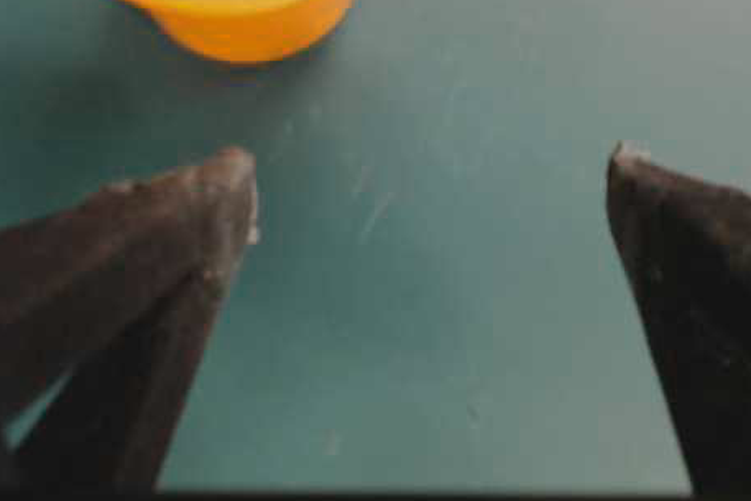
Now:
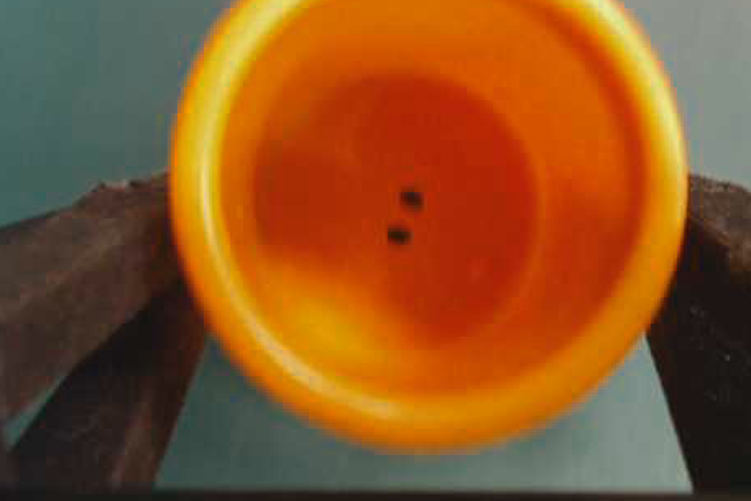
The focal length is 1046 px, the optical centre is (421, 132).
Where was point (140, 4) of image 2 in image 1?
out of view
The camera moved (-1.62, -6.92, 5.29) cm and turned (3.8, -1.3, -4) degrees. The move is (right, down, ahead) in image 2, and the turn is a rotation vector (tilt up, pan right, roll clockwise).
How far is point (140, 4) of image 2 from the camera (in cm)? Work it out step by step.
In image 1: out of view, so can't triangulate
Estimated depth ≈ 16.2 cm
